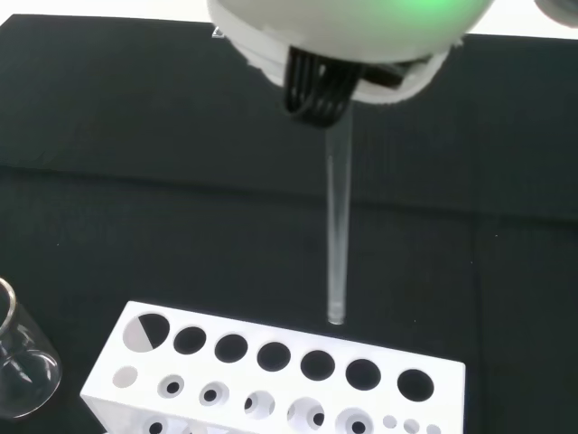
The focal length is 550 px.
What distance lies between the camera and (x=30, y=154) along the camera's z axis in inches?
25.28

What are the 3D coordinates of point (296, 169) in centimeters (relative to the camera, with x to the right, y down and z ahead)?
(0.6, -5.3, 60.4)

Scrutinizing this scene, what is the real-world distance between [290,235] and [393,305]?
0.122 m

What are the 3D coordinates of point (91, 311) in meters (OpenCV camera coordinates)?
(-0.177, 0.083, 0.493)

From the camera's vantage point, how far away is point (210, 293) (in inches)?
19.65

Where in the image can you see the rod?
(338, 227)

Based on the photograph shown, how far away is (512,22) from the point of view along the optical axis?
0.788 meters

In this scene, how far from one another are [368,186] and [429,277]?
0.415ft

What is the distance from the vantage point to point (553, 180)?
574 mm

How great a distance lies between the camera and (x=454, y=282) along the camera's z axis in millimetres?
494

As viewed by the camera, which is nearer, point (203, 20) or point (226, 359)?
point (226, 359)

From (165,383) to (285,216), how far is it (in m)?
0.242

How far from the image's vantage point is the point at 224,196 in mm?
581

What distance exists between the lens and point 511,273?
1.634ft

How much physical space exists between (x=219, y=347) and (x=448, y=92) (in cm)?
46.1

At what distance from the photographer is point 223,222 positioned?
0.556 metres

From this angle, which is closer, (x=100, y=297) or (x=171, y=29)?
(x=100, y=297)
